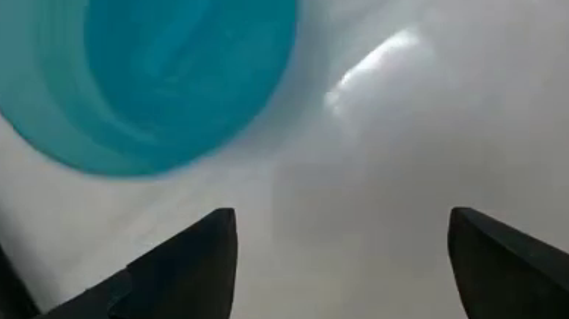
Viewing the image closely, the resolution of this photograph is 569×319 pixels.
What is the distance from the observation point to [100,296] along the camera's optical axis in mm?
67

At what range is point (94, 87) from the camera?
212mm

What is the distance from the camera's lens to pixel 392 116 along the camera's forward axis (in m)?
0.190

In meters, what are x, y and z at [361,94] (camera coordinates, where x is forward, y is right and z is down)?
(0.193, 0.032, -0.027)

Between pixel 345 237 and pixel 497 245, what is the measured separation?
11.2 centimetres

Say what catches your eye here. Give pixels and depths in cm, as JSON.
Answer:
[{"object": "cyan bowl", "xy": [134, 21], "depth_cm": 20.9}]

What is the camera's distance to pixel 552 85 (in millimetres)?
177

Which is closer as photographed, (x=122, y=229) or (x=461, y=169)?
(x=461, y=169)

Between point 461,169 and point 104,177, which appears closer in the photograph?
point 461,169

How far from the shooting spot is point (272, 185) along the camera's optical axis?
0.199m

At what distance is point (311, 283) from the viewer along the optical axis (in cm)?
19.5

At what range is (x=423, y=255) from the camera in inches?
7.34

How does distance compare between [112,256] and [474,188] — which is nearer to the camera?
[474,188]

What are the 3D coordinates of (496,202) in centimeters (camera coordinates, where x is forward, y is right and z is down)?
(18.1, 8.2, 1.7)

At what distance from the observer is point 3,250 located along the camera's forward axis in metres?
0.225

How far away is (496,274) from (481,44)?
12.6 centimetres

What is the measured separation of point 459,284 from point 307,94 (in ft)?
0.377

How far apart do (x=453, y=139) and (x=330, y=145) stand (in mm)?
49
